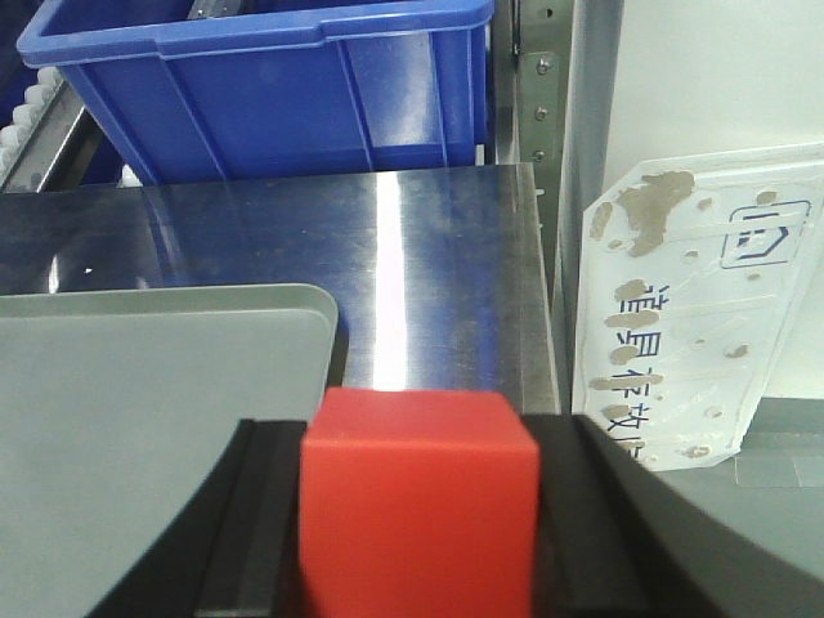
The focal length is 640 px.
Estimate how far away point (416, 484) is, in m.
0.087
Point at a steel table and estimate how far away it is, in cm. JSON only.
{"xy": [388, 232], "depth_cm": 47.1}
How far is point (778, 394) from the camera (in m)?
1.052
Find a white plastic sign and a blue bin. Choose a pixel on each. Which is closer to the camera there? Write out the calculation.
White plastic sign: pixel (695, 310), depth ≈ 87.5 cm
Blue bin: pixel (285, 77), depth ≈ 47.5 cm
Compare the depths: 47.5 < 87.5
Closer to the camera: blue bin
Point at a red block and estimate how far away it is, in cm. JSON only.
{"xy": [415, 509], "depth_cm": 8.7}
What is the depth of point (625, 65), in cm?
66.5
